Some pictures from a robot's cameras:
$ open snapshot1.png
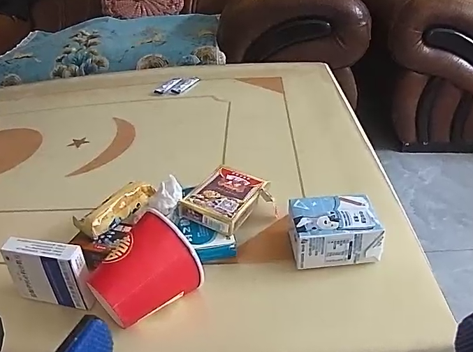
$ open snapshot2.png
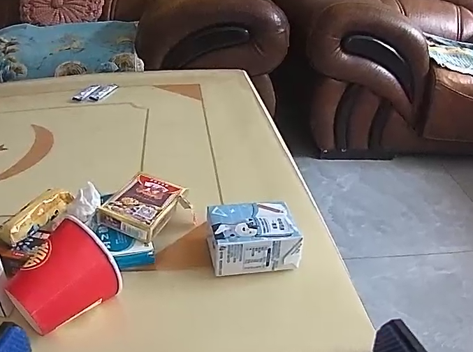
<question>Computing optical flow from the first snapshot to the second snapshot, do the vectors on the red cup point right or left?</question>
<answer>left</answer>
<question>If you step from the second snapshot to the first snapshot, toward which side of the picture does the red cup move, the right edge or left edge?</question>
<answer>right edge</answer>
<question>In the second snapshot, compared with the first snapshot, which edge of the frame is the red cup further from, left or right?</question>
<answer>right</answer>
